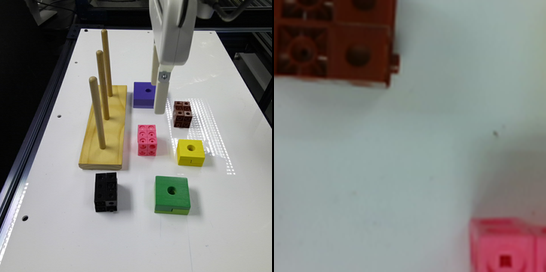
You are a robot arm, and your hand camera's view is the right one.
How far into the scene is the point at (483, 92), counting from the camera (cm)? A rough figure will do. 28 cm or so.
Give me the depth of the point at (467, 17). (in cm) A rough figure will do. That's 28 cm.
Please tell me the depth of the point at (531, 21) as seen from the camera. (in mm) The depth is 277 mm.
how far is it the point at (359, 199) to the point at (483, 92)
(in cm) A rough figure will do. About 7 cm apart.
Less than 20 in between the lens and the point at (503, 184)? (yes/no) Yes
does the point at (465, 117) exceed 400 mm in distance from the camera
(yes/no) No
